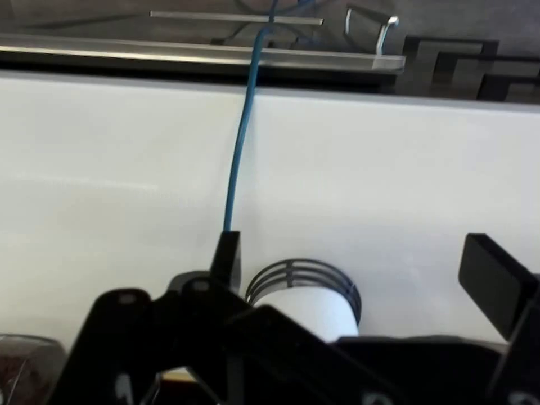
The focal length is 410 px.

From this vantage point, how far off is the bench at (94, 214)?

The camera is 0.550 m from the bench at (94, 214).

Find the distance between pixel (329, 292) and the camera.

Close to 0.519 m.

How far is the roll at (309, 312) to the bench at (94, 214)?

I get 0.309 m.

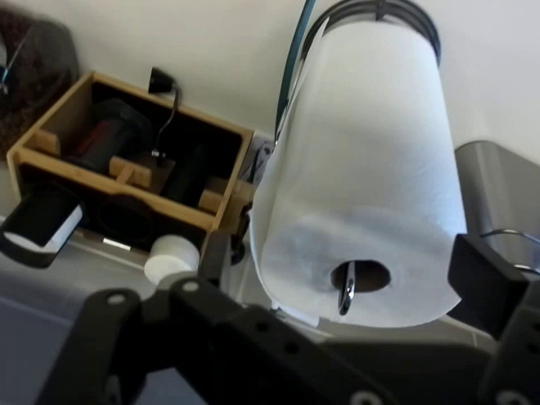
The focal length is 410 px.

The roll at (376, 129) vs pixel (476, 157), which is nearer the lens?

The roll at (376, 129), by the look of it.

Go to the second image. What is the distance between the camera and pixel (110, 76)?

The depth is 0.595 m.

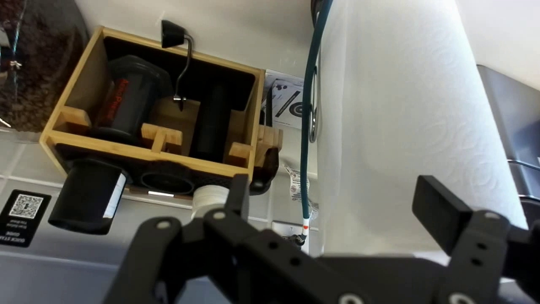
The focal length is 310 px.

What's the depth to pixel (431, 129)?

The camera is 0.210 m from pixel (431, 129).

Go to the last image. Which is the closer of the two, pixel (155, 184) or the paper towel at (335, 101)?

The paper towel at (335, 101) is in front.

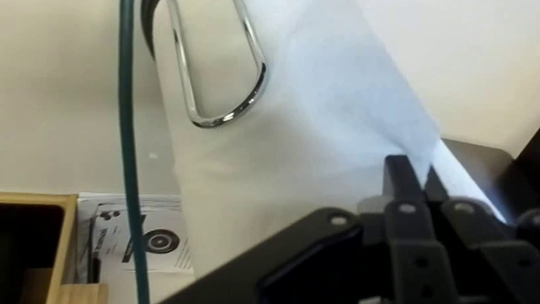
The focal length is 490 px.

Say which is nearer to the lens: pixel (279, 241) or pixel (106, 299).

Pixel (279, 241), by the look of it.

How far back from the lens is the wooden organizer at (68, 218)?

Close to 0.510 m.

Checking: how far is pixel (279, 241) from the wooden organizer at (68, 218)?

It comes to 0.448 m.

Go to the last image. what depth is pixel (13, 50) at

I'd estimate 0.411 m.

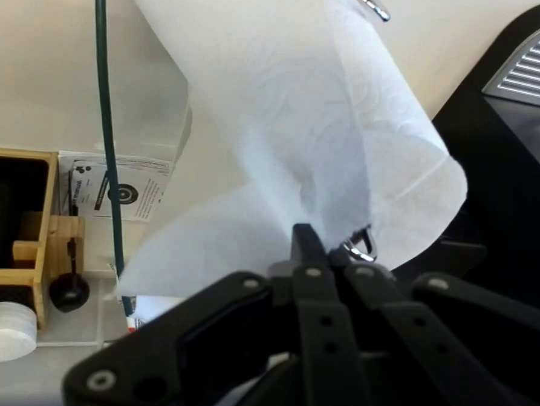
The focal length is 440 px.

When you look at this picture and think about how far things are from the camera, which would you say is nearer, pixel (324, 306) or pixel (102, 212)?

Pixel (324, 306), by the look of it.

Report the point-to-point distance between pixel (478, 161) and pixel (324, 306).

Approximately 0.564 m.

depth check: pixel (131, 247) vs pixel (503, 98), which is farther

Pixel (131, 247) is further.

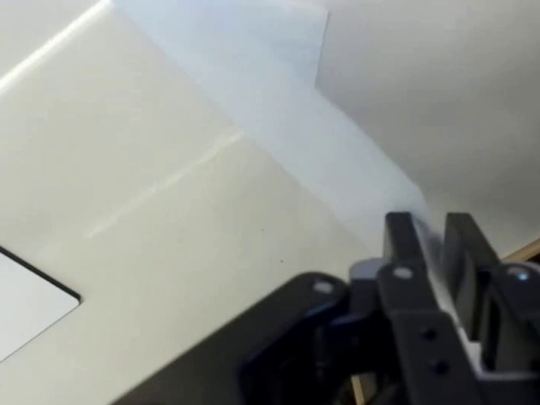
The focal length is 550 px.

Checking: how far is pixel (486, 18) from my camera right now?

Around 0.342 m.

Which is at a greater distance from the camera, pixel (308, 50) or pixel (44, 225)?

Pixel (44, 225) sits farther back.

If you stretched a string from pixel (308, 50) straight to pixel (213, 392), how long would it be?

The distance is about 0.294 m.

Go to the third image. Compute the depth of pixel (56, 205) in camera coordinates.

Around 0.364 m.

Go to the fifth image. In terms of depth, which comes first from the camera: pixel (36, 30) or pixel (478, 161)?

Pixel (36, 30), it seems.

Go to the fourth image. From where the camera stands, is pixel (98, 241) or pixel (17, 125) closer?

It looks like pixel (17, 125) is nearer.

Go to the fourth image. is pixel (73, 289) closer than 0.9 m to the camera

Yes.

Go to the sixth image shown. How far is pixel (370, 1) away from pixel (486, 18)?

0.077 m

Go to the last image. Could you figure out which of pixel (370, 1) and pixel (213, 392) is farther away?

Pixel (370, 1) lies farther out.

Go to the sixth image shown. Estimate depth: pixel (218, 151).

It's 0.397 m away.

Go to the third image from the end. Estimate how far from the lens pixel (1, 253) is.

The camera is 0.510 m from pixel (1, 253).

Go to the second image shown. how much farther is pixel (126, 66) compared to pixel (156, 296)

Just about 0.459 m.

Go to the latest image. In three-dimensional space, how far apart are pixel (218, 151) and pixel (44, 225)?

Straight line: 0.144 m.

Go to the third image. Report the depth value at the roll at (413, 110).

Looks like 0.222 m.

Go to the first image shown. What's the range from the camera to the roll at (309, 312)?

The depth is 0.484 m.

